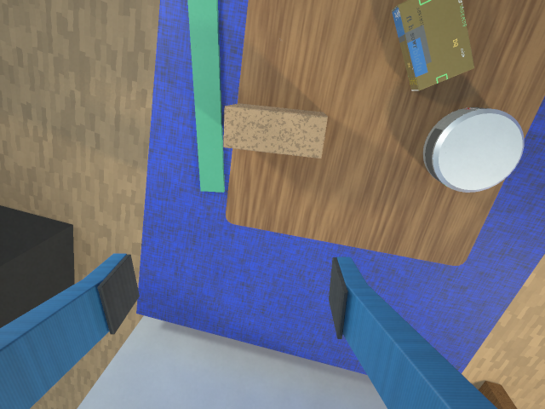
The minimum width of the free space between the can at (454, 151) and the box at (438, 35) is 0.036 metres.
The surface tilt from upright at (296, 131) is 90 deg.
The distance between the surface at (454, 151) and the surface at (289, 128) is 0.169 metres.
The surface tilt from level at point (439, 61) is 0 deg.
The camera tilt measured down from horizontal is 68 deg.
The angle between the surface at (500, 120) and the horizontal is 1 deg.
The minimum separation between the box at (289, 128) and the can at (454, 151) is 0.115 metres.
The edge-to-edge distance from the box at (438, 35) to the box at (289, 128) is 0.092 metres.
